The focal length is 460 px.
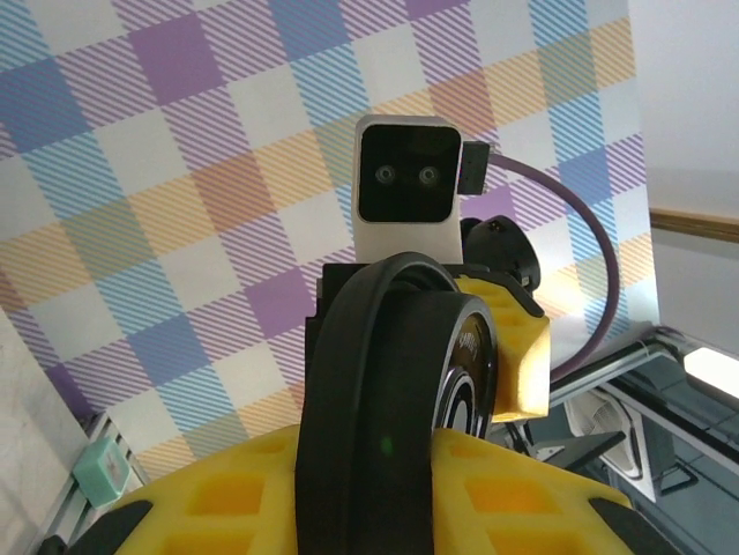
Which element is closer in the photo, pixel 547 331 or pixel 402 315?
pixel 402 315

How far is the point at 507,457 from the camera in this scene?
0.075m

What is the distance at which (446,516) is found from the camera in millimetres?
62

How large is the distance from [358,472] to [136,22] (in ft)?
2.107

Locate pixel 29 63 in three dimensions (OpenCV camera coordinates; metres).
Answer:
(-0.392, -0.254, 0.529)

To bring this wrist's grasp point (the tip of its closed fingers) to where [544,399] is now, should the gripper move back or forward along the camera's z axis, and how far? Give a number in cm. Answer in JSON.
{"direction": "forward", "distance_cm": 5.0}

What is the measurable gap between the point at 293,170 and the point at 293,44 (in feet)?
0.531

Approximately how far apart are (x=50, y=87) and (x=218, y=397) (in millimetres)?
466

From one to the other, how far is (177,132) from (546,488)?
0.625 metres

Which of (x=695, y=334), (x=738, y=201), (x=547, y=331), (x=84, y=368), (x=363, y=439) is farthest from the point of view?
(x=695, y=334)

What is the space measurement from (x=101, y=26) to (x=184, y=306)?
364mm

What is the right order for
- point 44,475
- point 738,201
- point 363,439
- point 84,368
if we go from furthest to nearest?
point 738,201 → point 84,368 → point 44,475 → point 363,439

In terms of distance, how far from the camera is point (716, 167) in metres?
1.819

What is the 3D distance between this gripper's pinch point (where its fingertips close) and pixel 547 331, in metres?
0.082

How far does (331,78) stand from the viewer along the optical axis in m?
0.613

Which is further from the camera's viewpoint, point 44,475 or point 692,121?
point 692,121

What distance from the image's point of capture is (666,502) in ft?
12.229

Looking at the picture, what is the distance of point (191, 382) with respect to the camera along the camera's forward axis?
67.7cm

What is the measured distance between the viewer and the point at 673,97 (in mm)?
1857

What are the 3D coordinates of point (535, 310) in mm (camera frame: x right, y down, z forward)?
(59, 11, 156)

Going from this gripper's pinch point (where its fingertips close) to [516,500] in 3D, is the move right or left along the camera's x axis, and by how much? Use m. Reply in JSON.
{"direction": "right", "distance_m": 0.024}

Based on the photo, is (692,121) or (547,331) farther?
(692,121)

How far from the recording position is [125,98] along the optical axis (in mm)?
562

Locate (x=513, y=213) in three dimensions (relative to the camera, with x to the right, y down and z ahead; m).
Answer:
(0.241, -0.105, 0.727)

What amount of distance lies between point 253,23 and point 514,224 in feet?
1.553

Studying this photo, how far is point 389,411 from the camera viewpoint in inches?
3.07

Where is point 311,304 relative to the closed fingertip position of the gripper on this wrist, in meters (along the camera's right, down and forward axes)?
(-0.080, 0.004, 0.601)
